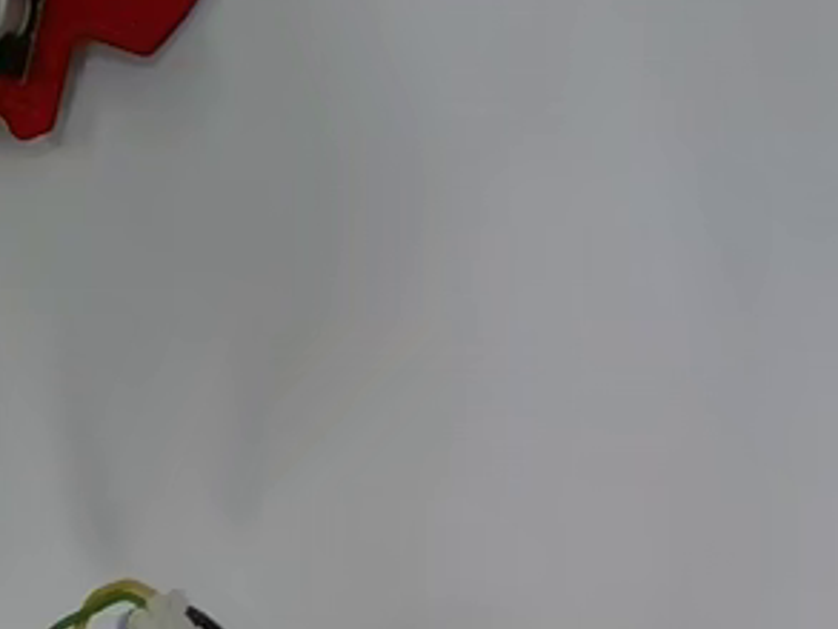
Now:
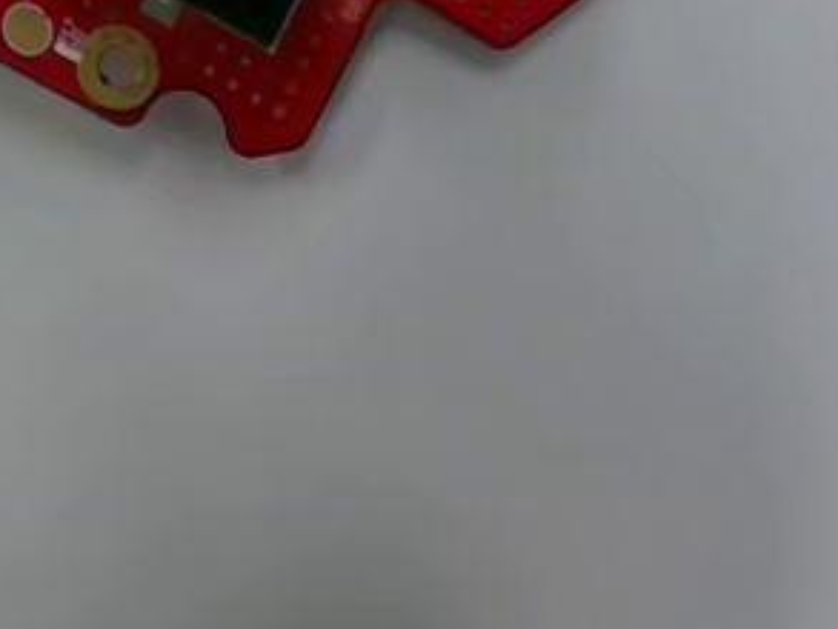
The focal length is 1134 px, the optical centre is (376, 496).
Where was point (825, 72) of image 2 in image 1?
[323, 33]
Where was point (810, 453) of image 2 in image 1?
[373, 247]
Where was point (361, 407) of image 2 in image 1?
[121, 271]
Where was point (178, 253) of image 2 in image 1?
[5, 203]
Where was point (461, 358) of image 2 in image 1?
[169, 232]
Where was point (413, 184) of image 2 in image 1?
[121, 139]
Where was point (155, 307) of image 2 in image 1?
out of view
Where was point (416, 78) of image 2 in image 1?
[109, 81]
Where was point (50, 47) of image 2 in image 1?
out of view
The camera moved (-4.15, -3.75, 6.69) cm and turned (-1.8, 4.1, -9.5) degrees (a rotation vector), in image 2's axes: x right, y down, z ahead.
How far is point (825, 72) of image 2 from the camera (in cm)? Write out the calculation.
Same point in image 1: (323, 33)
Lens distortion: small
Without the rotation = (323, 33) rotated by (1.8, -4.1, 9.5) degrees = (322, -20)
Disparity in x = 322 − 825 = -503 px
Pixels from centre = 322 − 376 = -54 px
Depth = (focal length × move right − pixels from centre × move ahead) / disparity = (1134 × (-4.15) − (-54) × 6.69) / (-503) = (-4706.1 − (-361.26)) / (-503) = -4344.84 / (-503) = 8.6 cm
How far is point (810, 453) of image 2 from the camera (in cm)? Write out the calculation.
Same point in image 1: (373, 247)
Lens distortion: small
Without the rotation = (373, 247) rotated by (1.8, -4.1, 9.5) degrees = (336, 205)
Disparity in x = 336 − 810 = -474 px
Pixels from centre = 336 − 376 = -40 px
Depth = (focal length × move right − pixels from centre × move ahead) / disparity = (1134 × (-4.15) − (-40) × 6.69) / (-474) = (-4706.1 − (-267.6)) / (-474) = -4438.5 / (-474) = 9.4 cm
